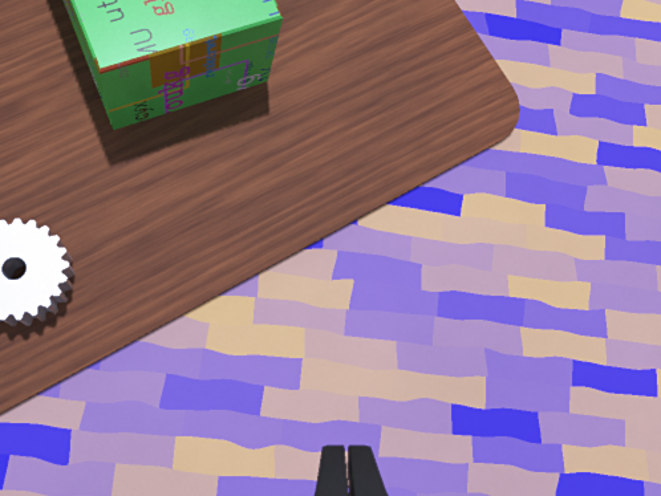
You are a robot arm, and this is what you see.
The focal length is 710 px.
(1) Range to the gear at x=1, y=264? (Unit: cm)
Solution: Around 21.7 cm.
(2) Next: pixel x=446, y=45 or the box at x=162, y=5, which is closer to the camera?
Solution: Closer: the box at x=162, y=5
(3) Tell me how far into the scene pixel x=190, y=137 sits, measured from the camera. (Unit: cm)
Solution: That's 25.3 cm.
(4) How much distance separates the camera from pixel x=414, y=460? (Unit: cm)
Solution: Roughly 24.4 cm from the viewpoint.
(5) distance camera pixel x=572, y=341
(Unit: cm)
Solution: Pixel x=572, y=341 sits about 26.6 cm away.
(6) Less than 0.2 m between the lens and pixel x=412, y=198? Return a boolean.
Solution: False
